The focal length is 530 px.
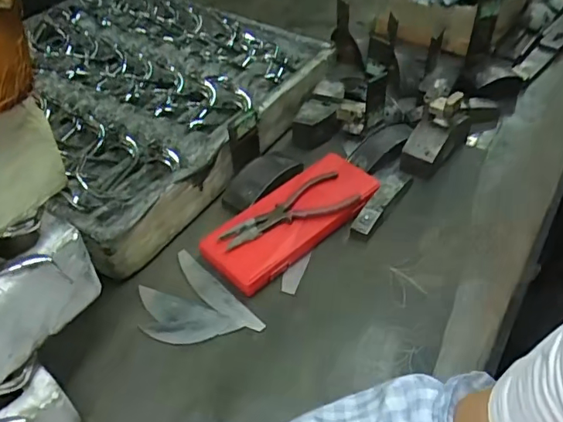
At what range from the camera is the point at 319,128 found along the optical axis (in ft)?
2.779

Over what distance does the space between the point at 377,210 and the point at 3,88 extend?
0.500m

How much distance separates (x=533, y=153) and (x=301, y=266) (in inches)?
19.43

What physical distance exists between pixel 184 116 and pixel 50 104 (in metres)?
0.206

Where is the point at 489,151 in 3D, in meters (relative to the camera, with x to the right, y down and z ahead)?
(0.336, -0.097, 0.848)

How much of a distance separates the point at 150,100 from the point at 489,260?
54.3 cm

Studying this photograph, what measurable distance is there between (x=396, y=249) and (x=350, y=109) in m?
0.265

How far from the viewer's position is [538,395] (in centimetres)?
30.0

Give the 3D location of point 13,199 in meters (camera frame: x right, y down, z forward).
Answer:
(-0.186, -0.008, 0.371)

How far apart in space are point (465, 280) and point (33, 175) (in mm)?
498

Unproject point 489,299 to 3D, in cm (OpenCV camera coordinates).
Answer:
(25.2, 10.7, 63.4)

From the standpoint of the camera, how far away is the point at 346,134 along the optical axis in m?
0.862

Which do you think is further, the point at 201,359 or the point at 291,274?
the point at 291,274

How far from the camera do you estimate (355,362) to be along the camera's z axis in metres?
0.585

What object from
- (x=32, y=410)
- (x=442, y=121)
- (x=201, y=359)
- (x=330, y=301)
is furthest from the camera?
(x=442, y=121)

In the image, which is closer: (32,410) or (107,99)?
(32,410)

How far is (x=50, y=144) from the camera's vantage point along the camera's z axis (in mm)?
377

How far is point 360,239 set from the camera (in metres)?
0.700

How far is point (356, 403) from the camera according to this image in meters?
0.436

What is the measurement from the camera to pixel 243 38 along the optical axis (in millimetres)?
935

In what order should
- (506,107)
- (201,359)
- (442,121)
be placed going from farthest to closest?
1. (506,107)
2. (442,121)
3. (201,359)

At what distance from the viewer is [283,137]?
87.0cm
